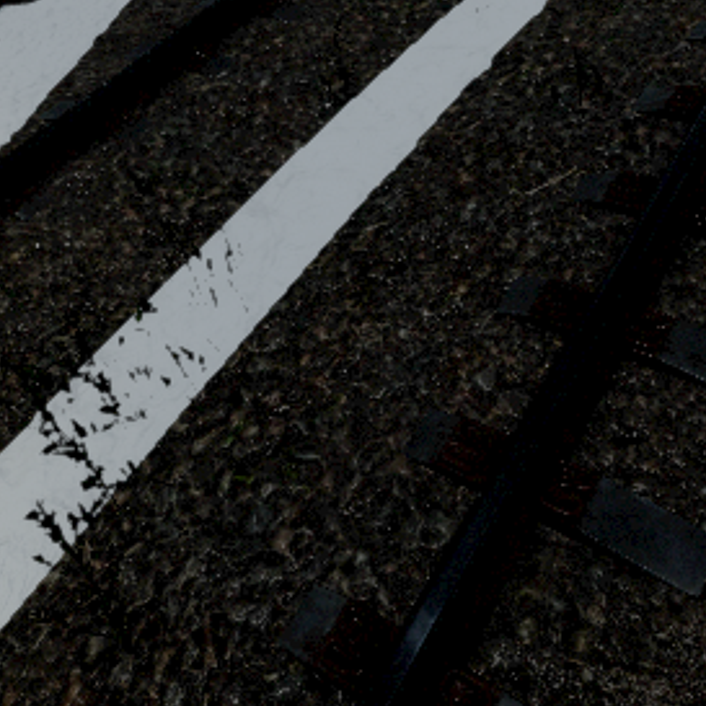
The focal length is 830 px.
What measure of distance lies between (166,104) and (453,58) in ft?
5.56

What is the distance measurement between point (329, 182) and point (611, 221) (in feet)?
4.43

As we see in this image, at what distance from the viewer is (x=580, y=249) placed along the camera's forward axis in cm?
334

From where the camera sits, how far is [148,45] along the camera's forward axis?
16.6ft

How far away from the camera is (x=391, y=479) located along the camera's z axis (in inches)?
109

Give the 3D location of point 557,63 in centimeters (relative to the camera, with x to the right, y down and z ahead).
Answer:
(109, -157, 439)

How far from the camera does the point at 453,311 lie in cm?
323

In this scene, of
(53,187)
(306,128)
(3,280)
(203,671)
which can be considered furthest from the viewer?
(306,128)

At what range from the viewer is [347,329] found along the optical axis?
3309 millimetres

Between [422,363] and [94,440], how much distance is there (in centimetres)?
127

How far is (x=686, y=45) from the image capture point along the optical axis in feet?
13.8

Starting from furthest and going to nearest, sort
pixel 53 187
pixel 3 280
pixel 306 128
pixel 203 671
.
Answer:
pixel 306 128 → pixel 53 187 → pixel 3 280 → pixel 203 671

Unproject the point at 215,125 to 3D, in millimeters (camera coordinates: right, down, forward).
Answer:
(-766, -1270, 4390)

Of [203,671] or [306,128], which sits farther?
[306,128]

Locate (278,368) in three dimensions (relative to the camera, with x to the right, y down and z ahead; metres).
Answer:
(-0.30, 0.04, 3.25)

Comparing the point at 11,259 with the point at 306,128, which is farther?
the point at 306,128

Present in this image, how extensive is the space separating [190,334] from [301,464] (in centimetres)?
90

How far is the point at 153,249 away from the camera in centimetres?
383

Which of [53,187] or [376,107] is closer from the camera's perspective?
[53,187]

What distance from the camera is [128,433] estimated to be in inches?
125

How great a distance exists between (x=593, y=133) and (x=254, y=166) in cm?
165

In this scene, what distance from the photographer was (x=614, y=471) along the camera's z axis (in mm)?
2720

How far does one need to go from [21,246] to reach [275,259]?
1.25 metres
